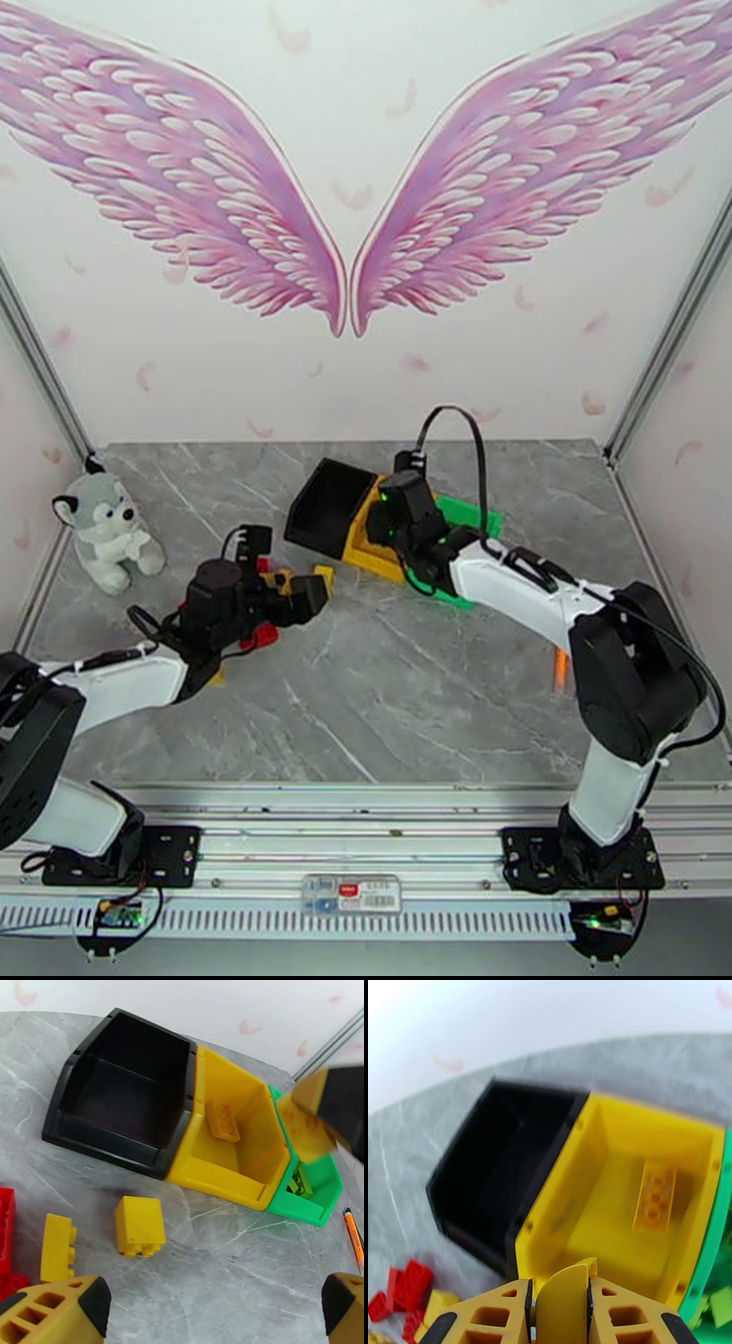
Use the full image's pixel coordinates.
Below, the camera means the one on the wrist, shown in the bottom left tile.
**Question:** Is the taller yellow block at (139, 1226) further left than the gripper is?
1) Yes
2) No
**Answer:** 1) Yes

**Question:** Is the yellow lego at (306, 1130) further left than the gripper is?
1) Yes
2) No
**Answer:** 2) No

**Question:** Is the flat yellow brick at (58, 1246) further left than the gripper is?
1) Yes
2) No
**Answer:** 1) Yes

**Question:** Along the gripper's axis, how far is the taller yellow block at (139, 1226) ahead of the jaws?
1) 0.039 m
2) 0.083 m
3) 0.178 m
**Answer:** 2) 0.083 m

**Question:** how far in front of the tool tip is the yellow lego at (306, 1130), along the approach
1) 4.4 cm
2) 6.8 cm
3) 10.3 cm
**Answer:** 3) 10.3 cm

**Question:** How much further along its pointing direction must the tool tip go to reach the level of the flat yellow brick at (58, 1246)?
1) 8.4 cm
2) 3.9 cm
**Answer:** 2) 3.9 cm

